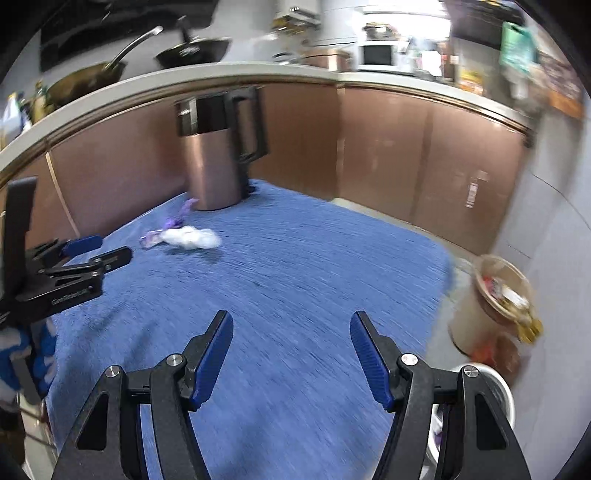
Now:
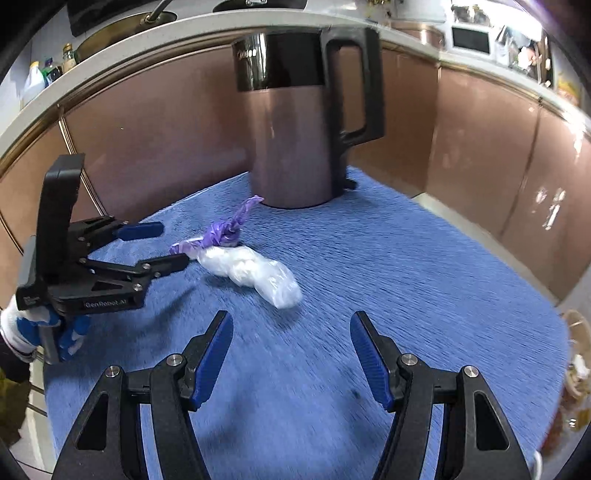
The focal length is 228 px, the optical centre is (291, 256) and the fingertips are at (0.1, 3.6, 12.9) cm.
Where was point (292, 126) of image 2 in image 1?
[212, 157]
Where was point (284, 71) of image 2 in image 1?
[207, 122]
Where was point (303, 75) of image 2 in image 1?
[218, 123]
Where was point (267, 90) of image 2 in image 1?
[197, 135]
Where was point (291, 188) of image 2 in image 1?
[214, 197]
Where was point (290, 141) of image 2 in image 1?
[211, 167]
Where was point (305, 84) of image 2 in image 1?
[218, 129]
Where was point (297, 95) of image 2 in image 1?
[214, 136]
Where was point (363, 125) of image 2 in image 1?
[255, 149]
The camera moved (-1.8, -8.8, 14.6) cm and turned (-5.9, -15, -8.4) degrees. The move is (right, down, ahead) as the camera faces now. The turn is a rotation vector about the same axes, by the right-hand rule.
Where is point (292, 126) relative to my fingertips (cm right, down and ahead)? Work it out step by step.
Match in image 1: (212, 157)
Lens distortion: too large to triangulate
Depth by eye ≈ 23.5 cm
Right of the camera ≈ 0.1 cm
Down from the camera ≈ -15.2 cm
From the fingertips = (right, down, depth) - fingertips = (0.1, -15.2, 23.5) - (0.1, 3.6, 12.9) = (0.0, -18.8, 10.6) cm
Between the fingers? no
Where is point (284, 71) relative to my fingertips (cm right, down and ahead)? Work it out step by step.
Match in image 1: (207, 122)
Lens distortion: too large to triangulate
Depth by eye ≈ 18.9 cm
Right of the camera ≈ -0.7 cm
Down from the camera ≈ -20.4 cm
From the fingertips = (right, down, depth) - fingertips = (-0.7, -20.4, 18.9) - (0.1, 3.6, 12.9) = (-0.8, -24.0, 6.0) cm
Between the fingers? no
